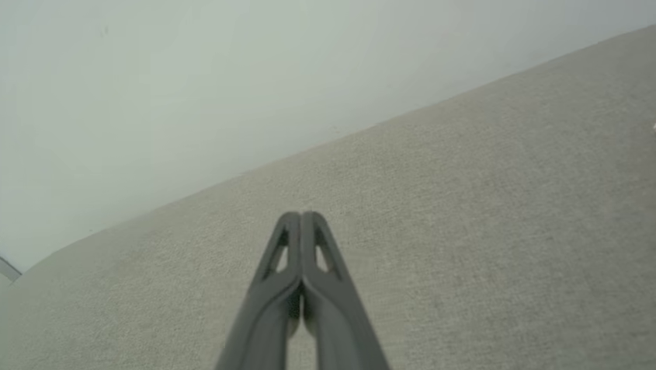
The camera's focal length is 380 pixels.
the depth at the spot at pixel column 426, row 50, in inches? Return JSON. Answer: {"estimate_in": 23.2}
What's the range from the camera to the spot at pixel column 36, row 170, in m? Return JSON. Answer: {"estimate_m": 0.770}
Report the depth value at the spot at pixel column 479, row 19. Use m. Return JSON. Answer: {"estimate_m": 0.564}
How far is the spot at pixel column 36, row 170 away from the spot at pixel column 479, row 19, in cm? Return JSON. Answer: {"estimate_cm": 89.7}
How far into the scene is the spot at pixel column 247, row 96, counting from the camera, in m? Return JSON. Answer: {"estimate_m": 0.646}
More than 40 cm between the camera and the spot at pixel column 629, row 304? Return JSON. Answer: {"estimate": false}
